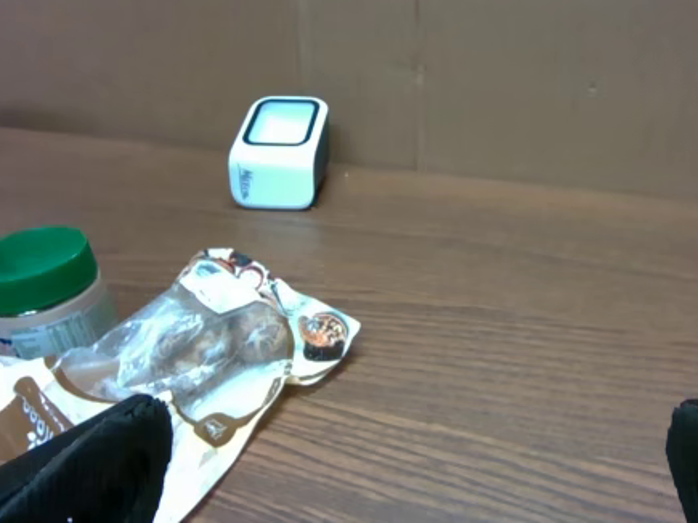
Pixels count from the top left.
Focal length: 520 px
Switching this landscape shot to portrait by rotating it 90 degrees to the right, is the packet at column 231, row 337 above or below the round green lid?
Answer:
Below.
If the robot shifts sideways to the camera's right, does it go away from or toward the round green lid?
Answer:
Away from.
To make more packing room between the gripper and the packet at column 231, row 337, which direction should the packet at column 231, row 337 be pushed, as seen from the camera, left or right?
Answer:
Left.
